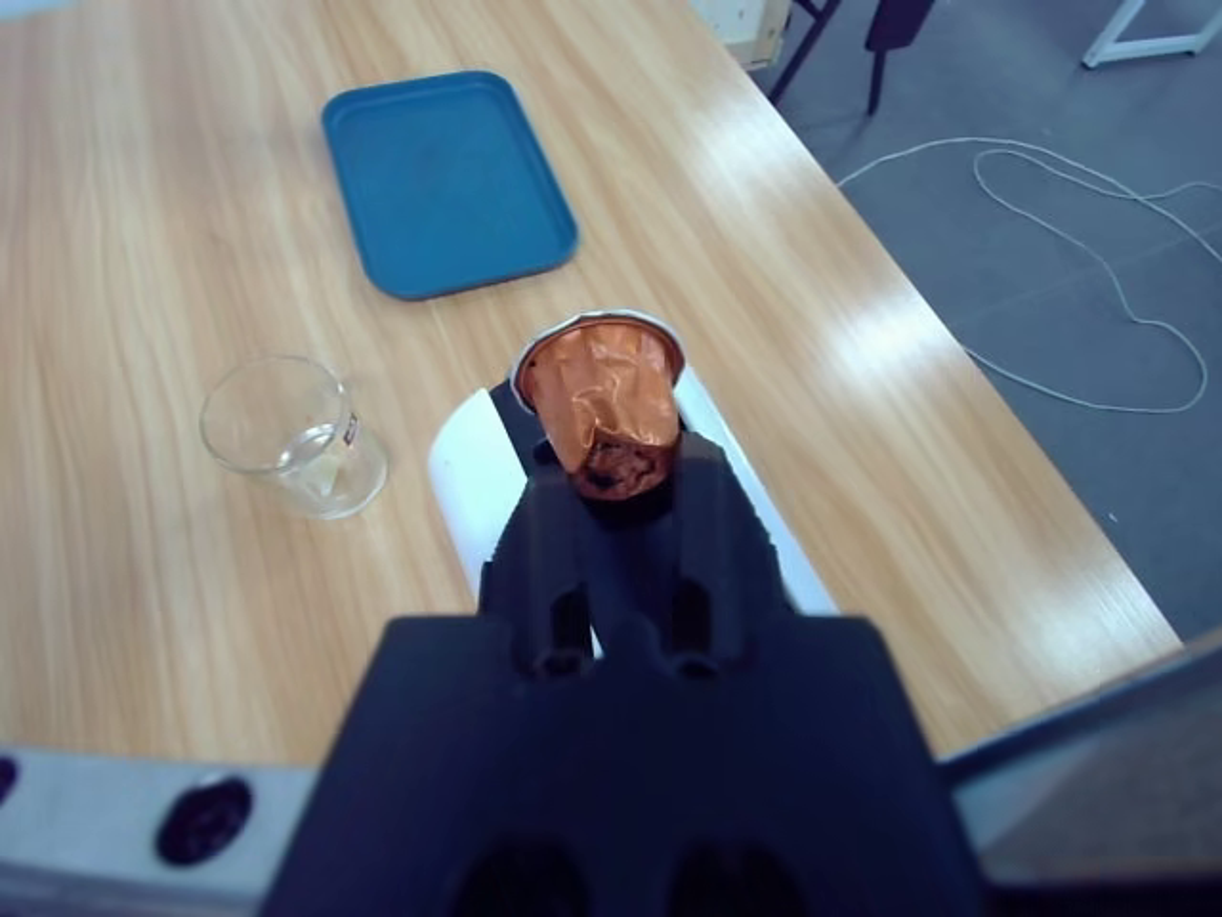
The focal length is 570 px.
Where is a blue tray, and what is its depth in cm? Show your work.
Location: (455, 205)
Edge pixels: (347, 208), (542, 154)
Apparent span = √((542 − 347)² + (208 − 154)²) = 202 px
Actual span ≈ 17.1 cm
Depth = focal length × actual span / apparent span = 570 × 17.1 / 202 = 48.3 cm
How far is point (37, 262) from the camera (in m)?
0.415
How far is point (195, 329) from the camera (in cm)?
40.6
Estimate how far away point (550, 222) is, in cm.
47.5
